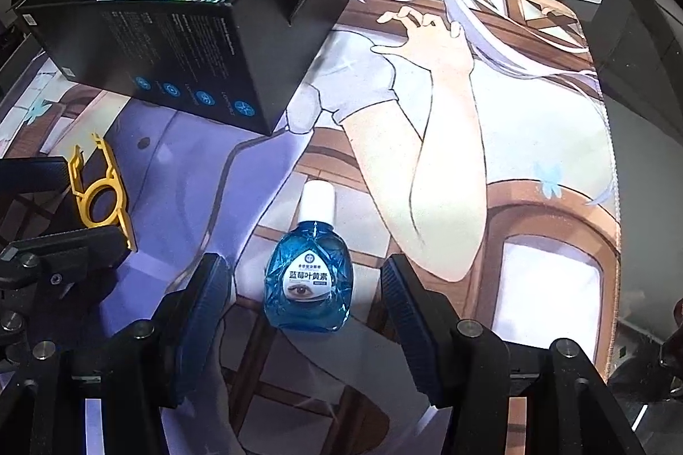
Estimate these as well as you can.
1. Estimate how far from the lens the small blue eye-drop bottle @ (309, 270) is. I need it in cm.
I'd say 11.2 cm.
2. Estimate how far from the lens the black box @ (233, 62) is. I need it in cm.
I'd say 12.1 cm.
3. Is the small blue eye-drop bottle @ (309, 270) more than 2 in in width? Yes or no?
no
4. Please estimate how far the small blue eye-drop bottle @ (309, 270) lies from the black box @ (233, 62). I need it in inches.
About 3.1 in apart.
